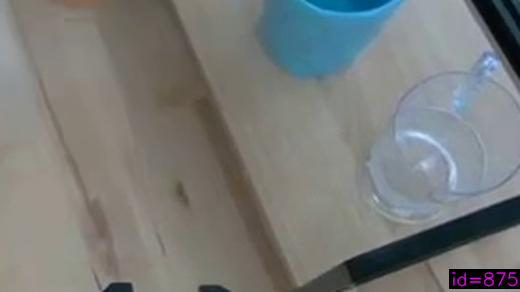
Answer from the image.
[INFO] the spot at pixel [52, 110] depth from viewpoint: 483 mm.
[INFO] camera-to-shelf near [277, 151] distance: 443 mm.
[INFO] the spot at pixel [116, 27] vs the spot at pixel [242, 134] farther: The spot at pixel [116, 27].
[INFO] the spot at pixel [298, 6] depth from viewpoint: 381 mm.
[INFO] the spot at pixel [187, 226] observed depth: 464 mm.
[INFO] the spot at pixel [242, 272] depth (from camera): 458 mm.
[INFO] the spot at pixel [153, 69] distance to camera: 504 mm.
